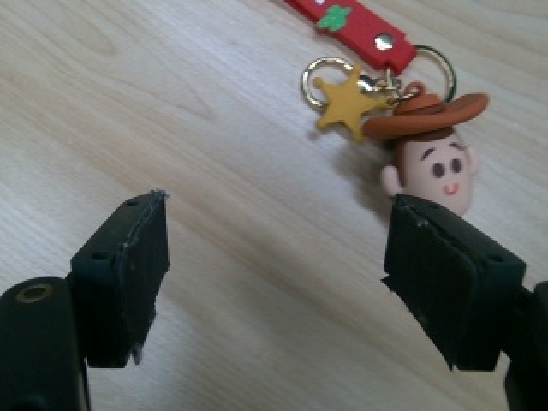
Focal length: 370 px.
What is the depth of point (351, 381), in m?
0.135
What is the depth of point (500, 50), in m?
0.156
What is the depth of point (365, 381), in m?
0.135
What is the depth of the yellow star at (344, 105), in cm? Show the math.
Physical size ≈ 2.3 cm
Endpoints: (318, 127), (362, 91)
Size in the image = sqrt((362 - 318)^2 + (127 - 91)^2) = 57 px
Distance = focal length * physical size / size in the image = 370 * 2.3 / 57 = 14.9 cm
